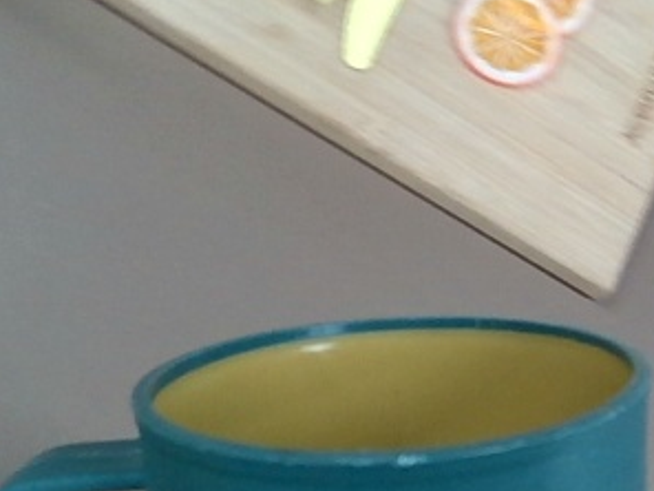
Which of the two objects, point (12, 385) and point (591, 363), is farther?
point (12, 385)

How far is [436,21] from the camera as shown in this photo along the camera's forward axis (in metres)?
0.45

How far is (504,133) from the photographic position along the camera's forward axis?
433 mm

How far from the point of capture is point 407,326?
16.6 cm

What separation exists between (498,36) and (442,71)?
3.8 cm

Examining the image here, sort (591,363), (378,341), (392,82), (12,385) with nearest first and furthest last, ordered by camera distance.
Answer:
(591,363) < (378,341) < (12,385) < (392,82)

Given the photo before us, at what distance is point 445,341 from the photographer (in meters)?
0.16

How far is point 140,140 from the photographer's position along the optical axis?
1.352 ft

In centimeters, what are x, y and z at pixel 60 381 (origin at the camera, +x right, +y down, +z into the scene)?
(-10.7, 5.6, 37.0)

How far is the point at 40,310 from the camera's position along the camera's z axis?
378 mm

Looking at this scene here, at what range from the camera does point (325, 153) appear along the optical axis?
1.406 ft

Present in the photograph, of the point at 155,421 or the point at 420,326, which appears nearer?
the point at 155,421

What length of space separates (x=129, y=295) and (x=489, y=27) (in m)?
0.23

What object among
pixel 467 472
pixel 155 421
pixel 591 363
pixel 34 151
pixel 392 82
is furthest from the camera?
pixel 392 82

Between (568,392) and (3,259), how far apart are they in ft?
0.97

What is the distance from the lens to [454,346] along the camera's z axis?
163mm

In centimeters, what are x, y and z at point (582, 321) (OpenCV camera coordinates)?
(13.0, 3.9, 42.4)

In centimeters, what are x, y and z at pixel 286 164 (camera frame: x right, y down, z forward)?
(-1.8, -3.9, 42.2)

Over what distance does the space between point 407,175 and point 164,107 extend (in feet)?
0.39

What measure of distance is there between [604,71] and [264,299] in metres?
0.23

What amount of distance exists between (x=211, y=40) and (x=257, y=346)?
287mm

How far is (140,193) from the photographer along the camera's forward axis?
1.323 ft

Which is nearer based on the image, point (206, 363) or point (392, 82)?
point (206, 363)
